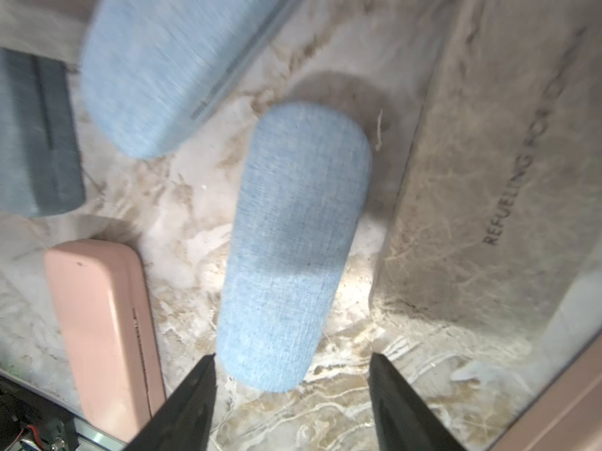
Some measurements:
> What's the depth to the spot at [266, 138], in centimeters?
~11.2 cm
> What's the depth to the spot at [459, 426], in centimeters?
~15.9 cm
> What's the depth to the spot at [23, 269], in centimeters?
~24.3 cm
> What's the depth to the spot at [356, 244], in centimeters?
~14.6 cm
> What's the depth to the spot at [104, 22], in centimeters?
~11.5 cm
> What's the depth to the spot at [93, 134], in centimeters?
~17.5 cm
